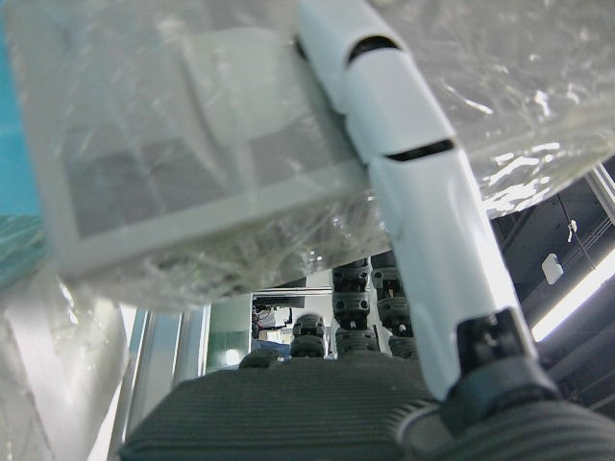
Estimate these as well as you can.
Input: In this picture, how far from the camera is point x=148, y=40?
A) 0.117 metres
B) 0.191 metres
C) 0.508 metres
D) 0.311 metres
Output: A
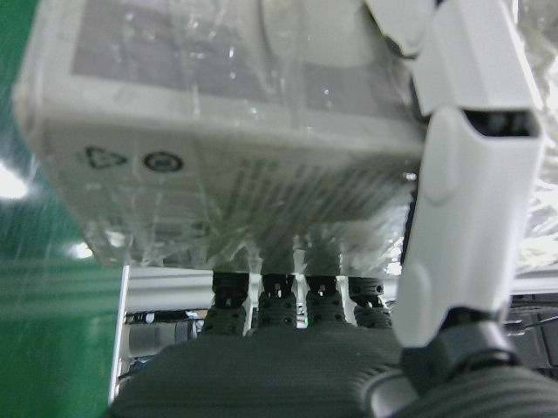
Input: In this picture, how far from the camera is point x=158, y=235?
A) 0.298 metres
B) 0.111 metres
C) 0.182 metres
Output: B
